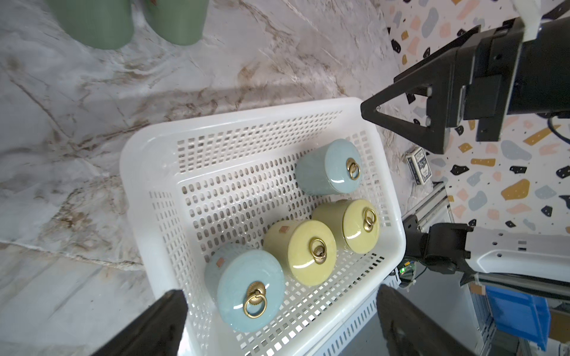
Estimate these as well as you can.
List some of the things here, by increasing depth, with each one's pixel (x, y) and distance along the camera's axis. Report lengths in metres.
1. light blue canister: [246, 284], 0.210 m
2. green canister: [104, 24], 0.219 m
3. yellow canister: [305, 250], 0.254 m
4. green canister: [180, 22], 0.258 m
5. white plastic basket: [193, 187], 0.280 m
6. light blue canister: [334, 168], 0.292 m
7. yellow canister: [354, 224], 0.300 m

